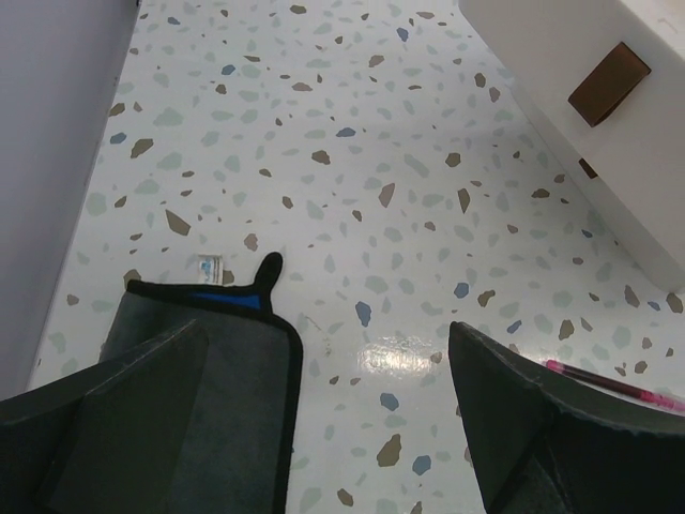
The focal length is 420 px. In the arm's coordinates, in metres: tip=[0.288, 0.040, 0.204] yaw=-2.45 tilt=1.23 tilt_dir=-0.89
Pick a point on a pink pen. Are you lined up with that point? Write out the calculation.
Pink pen: pixel (648, 396)
Spot straight below the gripper: (325, 384)
Error right in the picture ≈ 0.262 m
Error up in the picture ≈ -0.010 m
Picture right, in the arm's axes = (cos(yaw), sin(yaw)) = (cos(-2.45), sin(-2.45)) = (-0.770, -0.638)
Picture up, in the arm's axes = (-sin(yaw), cos(yaw)) = (0.638, -0.770)
Move = error right × picture right + error up × picture up = 0.262 × (-0.770, -0.638) + (-0.010) × (0.638, -0.770) = (-0.208, -0.159) m
Target = tip + move = (0.288, 0.040) + (-0.208, -0.159) = (0.080, -0.119) m
Distance to move = √((-0.208)² + (-0.159)²) = 0.262 m
Lined up (within 0.02 m)? 0.262 ≥ 0.02, so no
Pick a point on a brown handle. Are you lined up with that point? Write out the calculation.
Brown handle: pixel (600, 93)
Spot straight below the gripper: (325, 384)
Error right in the picture ≈ 0.136 m
Error up in the picture ≈ 0.121 m
Picture right, in the arm's axes = (cos(yaw), sin(yaw)) = (cos(-2.45), sin(-2.45)) = (-0.770, -0.638)
Picture up, in the arm's axes = (-sin(yaw), cos(yaw)) = (0.638, -0.770)
Move = error right × picture right + error up × picture up = 0.136 × (-0.770, -0.638) + 0.121 × (0.638, -0.770) = (-0.028, -0.180) m
Target = tip + move = (0.288, 0.040) + (-0.028, -0.180) = (0.260, -0.140) m
Distance to move = √((-0.028)² + (-0.180)²) = 0.182 m
Lined up (within 0.02 m)? 0.182 ≥ 0.02, so no
